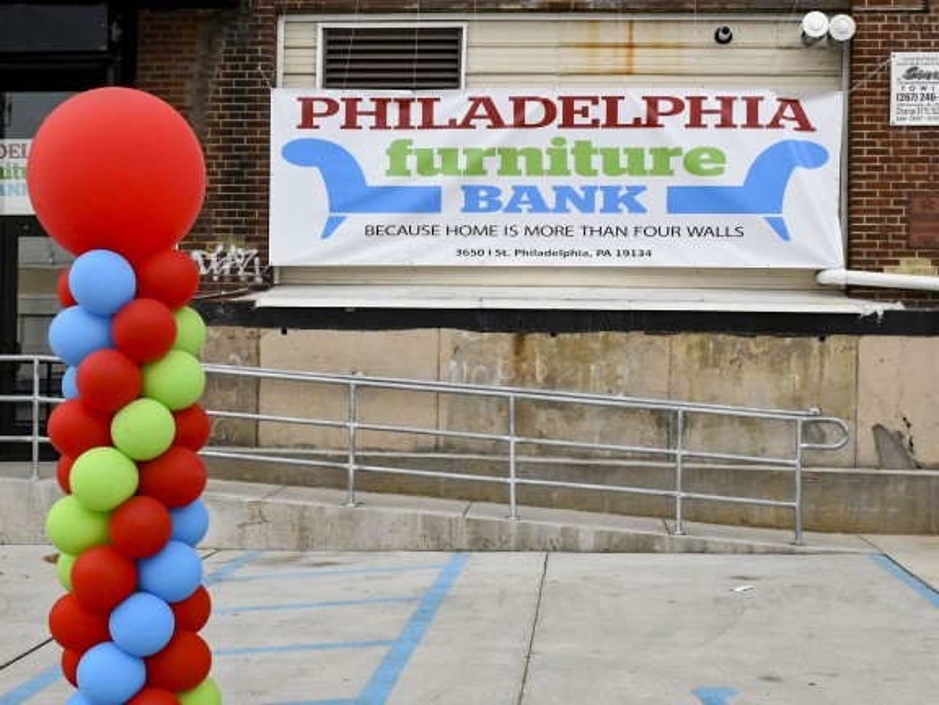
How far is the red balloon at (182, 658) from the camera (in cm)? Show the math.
Edge pixels: (146, 661), (211, 661)
Real size ≈ 20.6 cm
Size in the image = 211 - 146 = 65 px
Focal length ≈ 1160 px
Depth = focal length * real size / size in the image = 1160 * 20.6 / 65 = 367.6 cm
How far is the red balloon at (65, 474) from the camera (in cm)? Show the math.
Edge pixels: (67, 455), (64, 494)
Real size ≈ 12.3 cm
Size in the image = sqrt((67 - 64)^2 + (494 - 455)^2) = 39 px
Depth = focal length * real size / size in the image = 1160 * 12.3 / 39 = 365.8 cm
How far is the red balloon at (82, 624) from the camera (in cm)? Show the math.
Edge pixels: (53, 605), (108, 639)
Real size ≈ 20.3 cm
Size in the image = sqrt((108 - 53)^2 + (639 - 605)^2) = 65 px
Depth = focal length * real size / size in the image = 1160 * 20.3 / 65 = 362.3 cm
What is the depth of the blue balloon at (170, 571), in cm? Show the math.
Edge pixels: (137, 571), (202, 571)
Real size ≈ 20.4 cm
Size in the image = 202 - 137 = 65 px
Depth = focal length * real size / size in the image = 1160 * 20.4 / 65 = 364.1 cm
